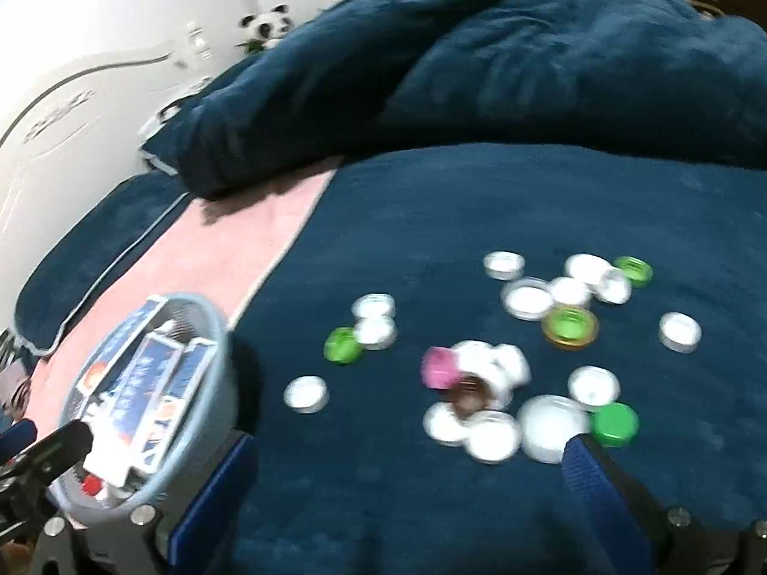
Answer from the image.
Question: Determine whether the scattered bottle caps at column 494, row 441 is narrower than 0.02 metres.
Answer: No.

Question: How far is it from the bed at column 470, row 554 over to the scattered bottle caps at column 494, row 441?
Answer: Approx. 6.9 centimetres.

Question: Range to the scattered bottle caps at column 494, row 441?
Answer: Approx. 20.2 centimetres.

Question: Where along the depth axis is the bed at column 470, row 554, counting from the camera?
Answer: Approx. 18.3 centimetres.

